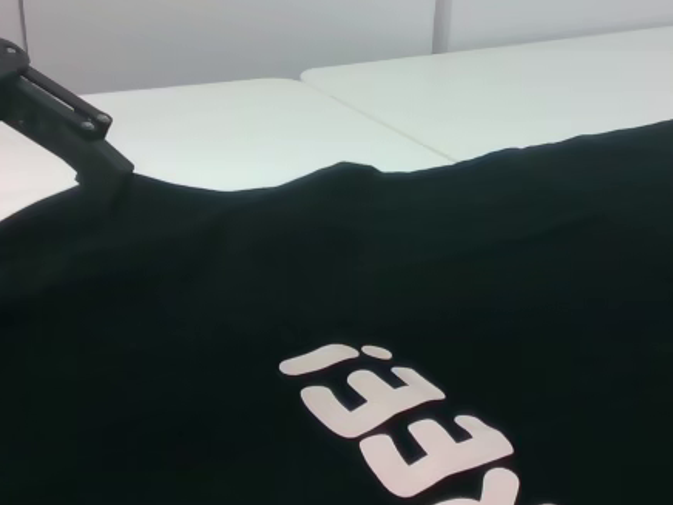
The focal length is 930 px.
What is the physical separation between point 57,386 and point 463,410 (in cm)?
16.3

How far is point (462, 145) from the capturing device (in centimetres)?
67.9

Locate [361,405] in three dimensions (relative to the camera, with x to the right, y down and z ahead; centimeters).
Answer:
(1.0, 6.1, 37.8)

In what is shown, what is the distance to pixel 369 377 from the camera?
15.62 inches

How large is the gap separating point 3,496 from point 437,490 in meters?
0.147

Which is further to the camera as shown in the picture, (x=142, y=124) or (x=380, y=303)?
(x=142, y=124)

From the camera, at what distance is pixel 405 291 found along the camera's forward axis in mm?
466

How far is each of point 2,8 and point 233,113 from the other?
209 millimetres

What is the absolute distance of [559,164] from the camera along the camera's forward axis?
63.8cm

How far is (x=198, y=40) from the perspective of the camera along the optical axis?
844 mm

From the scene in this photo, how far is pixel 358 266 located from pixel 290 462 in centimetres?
16.0

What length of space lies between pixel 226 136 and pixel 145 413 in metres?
0.341

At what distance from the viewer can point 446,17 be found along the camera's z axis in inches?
37.31

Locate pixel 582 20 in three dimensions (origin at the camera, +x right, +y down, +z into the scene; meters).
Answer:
(0.275, -0.259, 1.028)

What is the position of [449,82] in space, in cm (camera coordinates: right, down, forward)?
(10.2, -15.4, 83.6)

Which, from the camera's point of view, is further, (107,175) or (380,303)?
(380,303)

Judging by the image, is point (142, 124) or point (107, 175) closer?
point (107, 175)

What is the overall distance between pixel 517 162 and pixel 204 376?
12.68 inches

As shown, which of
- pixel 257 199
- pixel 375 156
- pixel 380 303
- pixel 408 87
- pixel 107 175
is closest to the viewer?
pixel 107 175

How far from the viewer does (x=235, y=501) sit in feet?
1.075

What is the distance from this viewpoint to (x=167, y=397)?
0.381 meters

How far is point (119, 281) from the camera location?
460mm

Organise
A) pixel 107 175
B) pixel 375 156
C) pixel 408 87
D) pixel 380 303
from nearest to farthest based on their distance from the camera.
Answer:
pixel 107 175 → pixel 380 303 → pixel 375 156 → pixel 408 87
